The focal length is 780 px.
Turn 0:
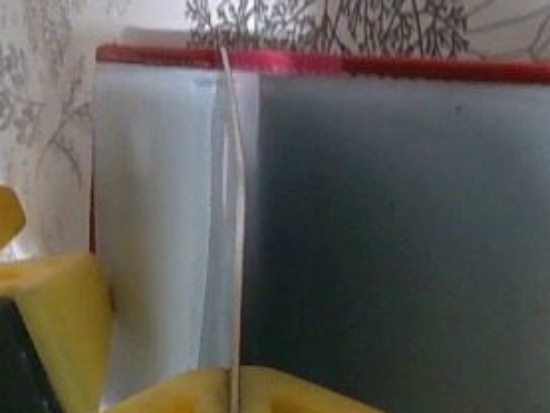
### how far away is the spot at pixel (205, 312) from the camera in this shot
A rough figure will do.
0.14 m.

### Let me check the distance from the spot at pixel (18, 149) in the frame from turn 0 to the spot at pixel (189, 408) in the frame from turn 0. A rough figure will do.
0.22 m.

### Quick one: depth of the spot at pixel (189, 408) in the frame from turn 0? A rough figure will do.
0.08 m.

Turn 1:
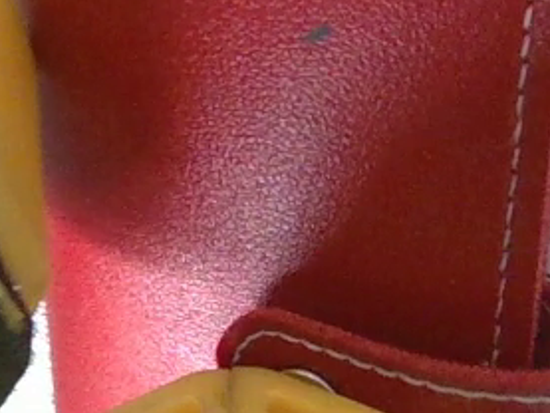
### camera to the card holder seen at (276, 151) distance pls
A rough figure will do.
0.09 m.

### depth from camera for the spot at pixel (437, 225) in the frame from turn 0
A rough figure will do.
0.09 m.

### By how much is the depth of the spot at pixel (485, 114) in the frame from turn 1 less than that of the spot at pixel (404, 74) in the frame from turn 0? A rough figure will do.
0.02 m.

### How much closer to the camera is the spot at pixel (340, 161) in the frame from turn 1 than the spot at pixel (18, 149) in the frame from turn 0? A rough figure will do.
0.20 m.

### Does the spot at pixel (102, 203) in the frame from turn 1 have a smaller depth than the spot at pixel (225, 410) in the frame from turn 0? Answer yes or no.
No.

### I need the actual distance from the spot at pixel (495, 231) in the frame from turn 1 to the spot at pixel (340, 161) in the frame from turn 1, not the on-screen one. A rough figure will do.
0.02 m.

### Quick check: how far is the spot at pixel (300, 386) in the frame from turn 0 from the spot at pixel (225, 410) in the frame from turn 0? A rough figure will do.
0.01 m.

